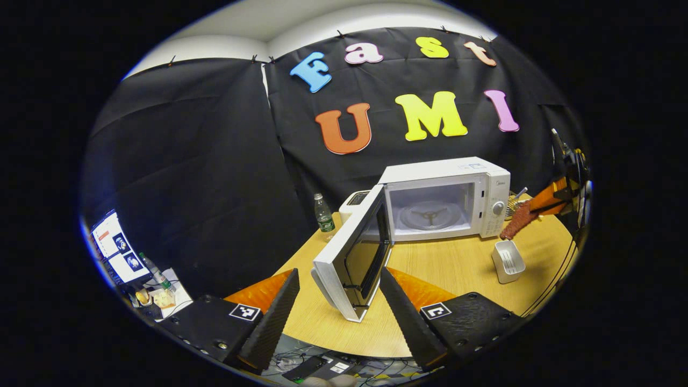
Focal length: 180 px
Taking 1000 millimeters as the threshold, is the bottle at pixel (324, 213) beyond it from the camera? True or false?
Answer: false
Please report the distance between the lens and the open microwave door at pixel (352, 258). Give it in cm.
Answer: approx. 25.6 centimeters
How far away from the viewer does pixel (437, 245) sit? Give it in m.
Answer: approx. 0.461 meters
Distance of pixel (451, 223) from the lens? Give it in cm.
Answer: approx. 48.4 centimeters
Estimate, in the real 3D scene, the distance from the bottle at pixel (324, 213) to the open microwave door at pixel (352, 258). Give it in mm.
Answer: approx. 369 millimeters
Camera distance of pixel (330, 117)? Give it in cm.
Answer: approx. 84.7 centimeters
